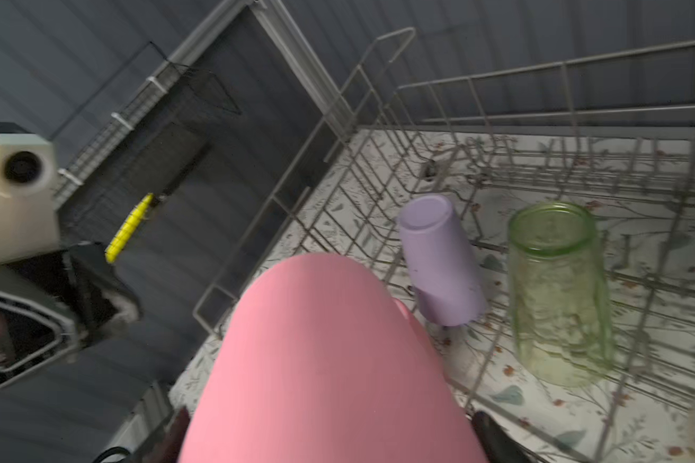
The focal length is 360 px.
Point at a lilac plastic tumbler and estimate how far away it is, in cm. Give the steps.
Location: (435, 243)
Edges: (422, 195), (459, 324)
Size in pixels = √((459 - 422)² + (324 - 195)²) = 134 px
Physical size ≈ 14.0 cm
Depth = focal length × physical size / size in pixels = 360 × 14.0 / 134 = 37.6 cm
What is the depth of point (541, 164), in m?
0.512
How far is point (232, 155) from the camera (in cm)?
78.7
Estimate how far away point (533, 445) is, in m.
0.080
